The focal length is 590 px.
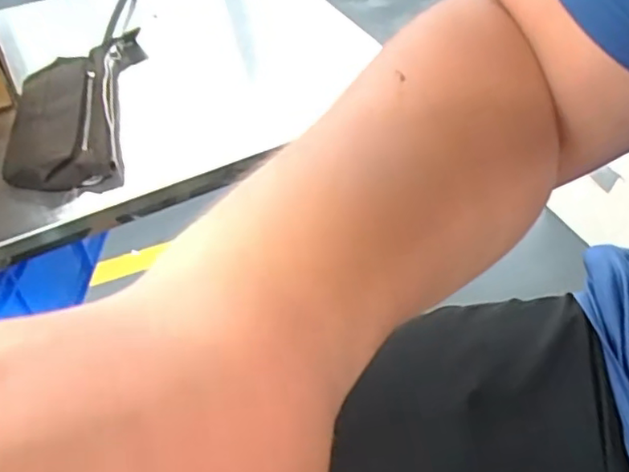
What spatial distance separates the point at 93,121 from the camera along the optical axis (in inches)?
26.00

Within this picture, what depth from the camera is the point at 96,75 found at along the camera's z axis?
2.381 feet

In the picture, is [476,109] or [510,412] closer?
[476,109]

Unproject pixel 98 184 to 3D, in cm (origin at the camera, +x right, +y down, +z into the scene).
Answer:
(-21.5, -5.2, 59.5)

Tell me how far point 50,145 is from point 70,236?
0.101 m

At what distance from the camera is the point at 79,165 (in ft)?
1.924

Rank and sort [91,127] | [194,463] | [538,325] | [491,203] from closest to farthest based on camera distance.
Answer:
[194,463]
[491,203]
[538,325]
[91,127]

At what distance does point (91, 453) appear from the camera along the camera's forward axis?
0.084 m

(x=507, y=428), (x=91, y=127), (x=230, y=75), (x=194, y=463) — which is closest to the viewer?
(x=194, y=463)

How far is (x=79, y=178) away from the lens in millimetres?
589

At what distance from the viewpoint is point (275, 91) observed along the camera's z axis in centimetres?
94.6

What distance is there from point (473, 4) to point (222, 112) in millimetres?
713

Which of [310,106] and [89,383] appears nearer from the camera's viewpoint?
[89,383]

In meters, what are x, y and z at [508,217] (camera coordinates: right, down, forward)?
(0.076, -0.007, 0.228)

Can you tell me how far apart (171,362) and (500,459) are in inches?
9.48

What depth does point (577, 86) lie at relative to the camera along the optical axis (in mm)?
253

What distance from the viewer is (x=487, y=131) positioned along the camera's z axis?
21.9 centimetres

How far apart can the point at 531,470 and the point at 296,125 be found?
0.784m

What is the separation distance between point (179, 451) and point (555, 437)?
25.8 cm

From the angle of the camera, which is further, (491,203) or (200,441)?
(491,203)

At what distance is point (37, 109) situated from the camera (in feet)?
2.191

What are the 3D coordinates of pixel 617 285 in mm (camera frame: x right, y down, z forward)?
(185, 30, 356)

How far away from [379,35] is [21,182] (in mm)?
1568
